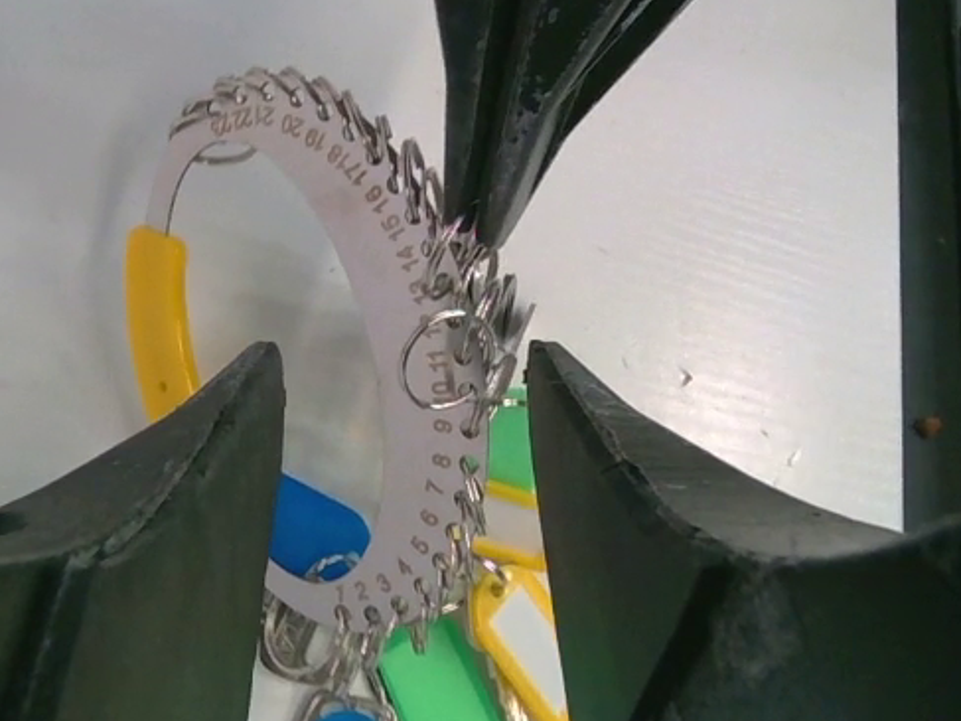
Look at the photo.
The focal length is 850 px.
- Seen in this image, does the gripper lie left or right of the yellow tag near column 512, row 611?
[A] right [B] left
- B
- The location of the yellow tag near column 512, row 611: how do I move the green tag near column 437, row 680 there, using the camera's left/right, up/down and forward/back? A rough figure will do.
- Right 2 centimetres / up 1 centimetre / forward 1 centimetre
